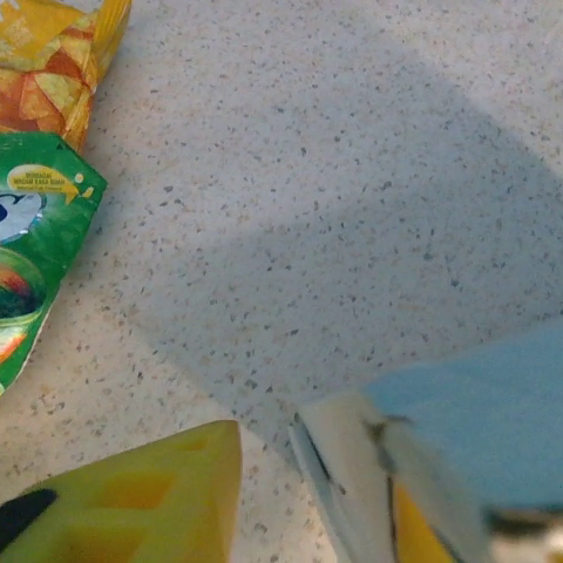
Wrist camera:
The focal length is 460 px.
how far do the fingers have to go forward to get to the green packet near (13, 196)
about 10.8 cm
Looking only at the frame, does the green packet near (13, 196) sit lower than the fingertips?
no
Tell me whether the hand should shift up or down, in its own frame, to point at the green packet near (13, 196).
up
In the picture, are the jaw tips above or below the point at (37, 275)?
below
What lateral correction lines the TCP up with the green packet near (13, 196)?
left by 12.0 cm
